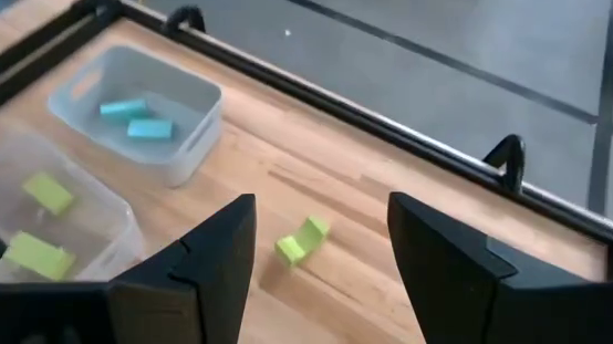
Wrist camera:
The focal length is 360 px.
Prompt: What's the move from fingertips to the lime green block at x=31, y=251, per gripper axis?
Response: 301 mm left, 192 mm down, 231 mm forward.

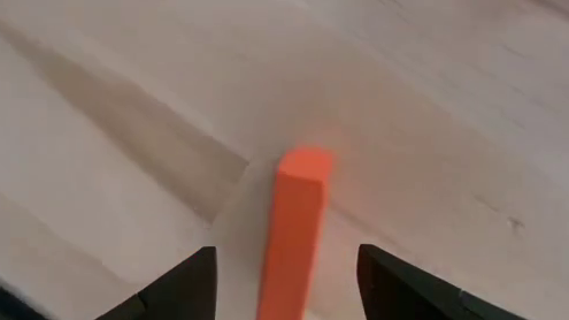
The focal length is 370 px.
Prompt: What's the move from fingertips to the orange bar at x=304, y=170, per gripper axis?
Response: 3 mm right, 25 mm up, 7 mm forward.

